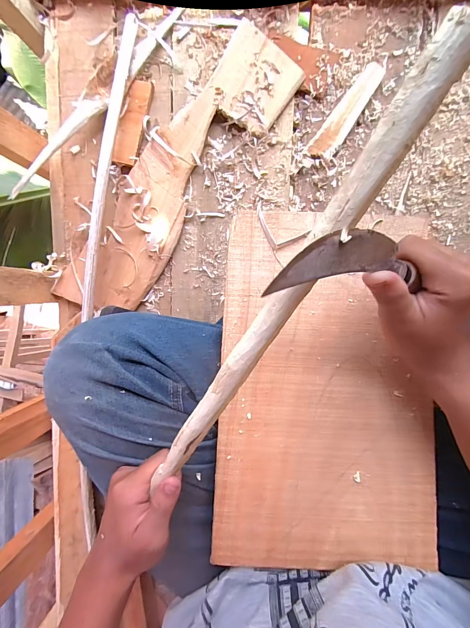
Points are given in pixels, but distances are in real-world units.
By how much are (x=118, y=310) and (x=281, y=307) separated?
321mm

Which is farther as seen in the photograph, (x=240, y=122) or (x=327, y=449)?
(x=240, y=122)

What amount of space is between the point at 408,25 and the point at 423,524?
0.607 m

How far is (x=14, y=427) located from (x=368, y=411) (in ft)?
1.463

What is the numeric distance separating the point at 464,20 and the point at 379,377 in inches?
9.83

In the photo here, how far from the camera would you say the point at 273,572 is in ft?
0.929

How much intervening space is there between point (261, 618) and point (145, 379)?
0.215 metres

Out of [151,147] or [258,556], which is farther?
[151,147]

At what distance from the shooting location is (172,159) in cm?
45.1

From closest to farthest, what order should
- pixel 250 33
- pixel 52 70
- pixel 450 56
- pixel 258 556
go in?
pixel 450 56, pixel 258 556, pixel 250 33, pixel 52 70

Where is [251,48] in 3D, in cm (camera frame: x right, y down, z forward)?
(2.3, -35.7, 41.8)

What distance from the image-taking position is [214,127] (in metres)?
0.454

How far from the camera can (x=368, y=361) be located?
293mm

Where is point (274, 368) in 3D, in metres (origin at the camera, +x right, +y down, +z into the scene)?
(0.036, 0.051, 0.289)

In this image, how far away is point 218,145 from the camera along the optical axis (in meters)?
0.457

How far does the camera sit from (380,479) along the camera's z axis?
28.3 centimetres

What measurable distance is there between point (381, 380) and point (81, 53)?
0.603 metres

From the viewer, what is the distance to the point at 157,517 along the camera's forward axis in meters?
0.246

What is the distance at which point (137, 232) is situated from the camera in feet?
1.527

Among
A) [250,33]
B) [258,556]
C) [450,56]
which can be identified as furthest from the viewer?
[250,33]

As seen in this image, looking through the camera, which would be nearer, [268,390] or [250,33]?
[268,390]

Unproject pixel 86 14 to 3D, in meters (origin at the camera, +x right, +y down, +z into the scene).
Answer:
(-0.216, -0.435, 0.451)

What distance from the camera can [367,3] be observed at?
42.7 centimetres
